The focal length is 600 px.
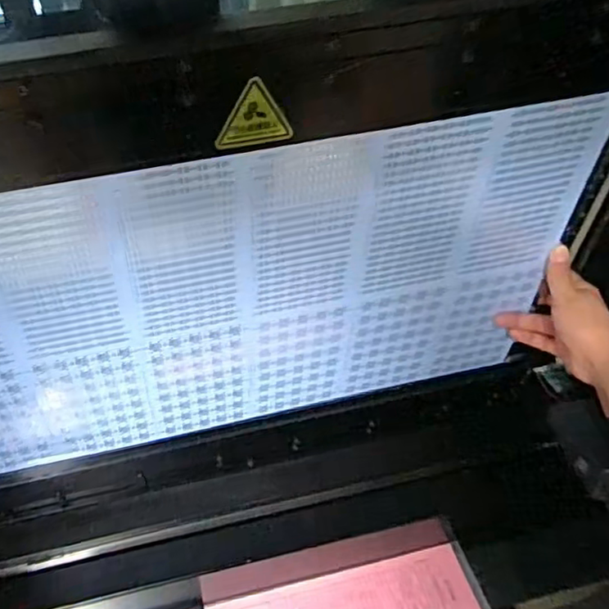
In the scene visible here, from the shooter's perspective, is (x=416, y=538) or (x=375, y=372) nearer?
(x=375, y=372)

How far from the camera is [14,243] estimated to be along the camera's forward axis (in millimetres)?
407

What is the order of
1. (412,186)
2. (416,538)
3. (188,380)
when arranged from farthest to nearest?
(416,538)
(188,380)
(412,186)

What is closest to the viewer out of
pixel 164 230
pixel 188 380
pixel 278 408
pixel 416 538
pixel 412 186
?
pixel 164 230

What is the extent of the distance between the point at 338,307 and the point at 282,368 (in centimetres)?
9.3

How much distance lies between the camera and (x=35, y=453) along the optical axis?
0.583m

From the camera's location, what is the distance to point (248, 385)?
61.6 centimetres

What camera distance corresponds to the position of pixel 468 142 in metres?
0.489

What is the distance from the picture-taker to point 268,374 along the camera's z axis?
2.017 ft

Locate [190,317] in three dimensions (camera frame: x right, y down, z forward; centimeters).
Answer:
(-10.2, 1.0, 50.9)

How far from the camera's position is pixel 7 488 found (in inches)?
24.16

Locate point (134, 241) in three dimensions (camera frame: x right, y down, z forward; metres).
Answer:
(-0.133, -0.049, 0.447)

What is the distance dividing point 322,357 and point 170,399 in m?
0.160

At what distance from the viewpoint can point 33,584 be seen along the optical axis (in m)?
0.627

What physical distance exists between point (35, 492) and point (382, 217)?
47.2cm

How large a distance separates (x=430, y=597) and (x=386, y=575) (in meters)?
0.050

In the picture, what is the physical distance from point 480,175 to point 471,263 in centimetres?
10.1

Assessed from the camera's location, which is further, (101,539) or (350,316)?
(101,539)

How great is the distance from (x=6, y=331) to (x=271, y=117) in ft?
0.894

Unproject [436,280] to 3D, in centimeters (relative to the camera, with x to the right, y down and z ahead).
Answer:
(11.8, -2.4, 58.4)

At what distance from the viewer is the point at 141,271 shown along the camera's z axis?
1.508 ft

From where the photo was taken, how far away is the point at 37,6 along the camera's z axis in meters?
1.307

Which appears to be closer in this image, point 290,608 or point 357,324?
point 357,324
